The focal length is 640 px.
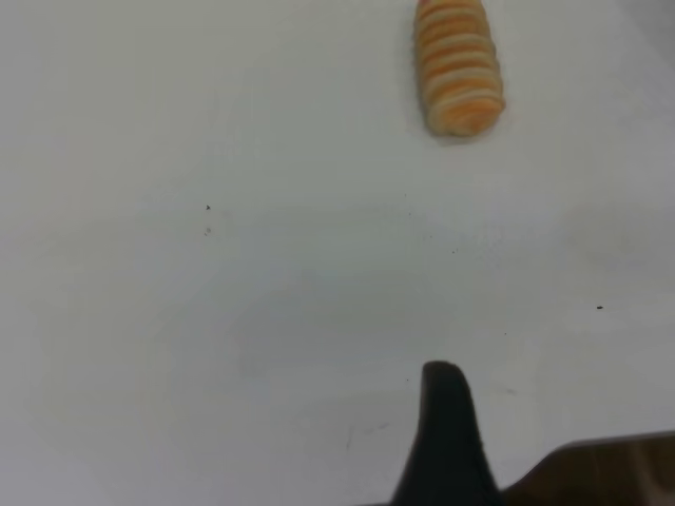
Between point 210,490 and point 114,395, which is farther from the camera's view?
point 114,395

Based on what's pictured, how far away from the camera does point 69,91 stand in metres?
0.563

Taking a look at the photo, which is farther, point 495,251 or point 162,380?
point 495,251

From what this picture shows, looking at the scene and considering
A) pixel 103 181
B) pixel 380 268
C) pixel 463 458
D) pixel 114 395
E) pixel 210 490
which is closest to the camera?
pixel 463 458

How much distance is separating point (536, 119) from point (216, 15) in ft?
0.991

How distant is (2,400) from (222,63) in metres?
0.322

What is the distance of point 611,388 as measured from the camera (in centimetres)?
42.8

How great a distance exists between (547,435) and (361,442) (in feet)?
0.391

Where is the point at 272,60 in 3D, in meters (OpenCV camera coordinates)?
(-0.063, -0.176, 0.570)

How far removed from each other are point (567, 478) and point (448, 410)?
34.1 centimetres

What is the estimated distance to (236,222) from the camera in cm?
49.7

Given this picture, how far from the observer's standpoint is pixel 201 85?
0.560m

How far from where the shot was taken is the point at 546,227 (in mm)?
484

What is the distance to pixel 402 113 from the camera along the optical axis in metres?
0.539

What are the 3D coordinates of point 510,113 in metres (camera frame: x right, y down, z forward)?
(0.137, -0.122, 0.534)

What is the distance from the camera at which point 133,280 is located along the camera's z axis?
1.569 feet

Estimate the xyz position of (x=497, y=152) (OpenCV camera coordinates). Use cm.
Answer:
(12.2, -8.7, 51.7)

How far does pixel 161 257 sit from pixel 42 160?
0.142 metres

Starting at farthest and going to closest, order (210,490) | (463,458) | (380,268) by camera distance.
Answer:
1. (380,268)
2. (210,490)
3. (463,458)

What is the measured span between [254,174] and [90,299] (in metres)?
0.156

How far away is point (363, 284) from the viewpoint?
0.469 meters

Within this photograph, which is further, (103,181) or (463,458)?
(103,181)

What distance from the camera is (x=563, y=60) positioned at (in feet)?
1.826
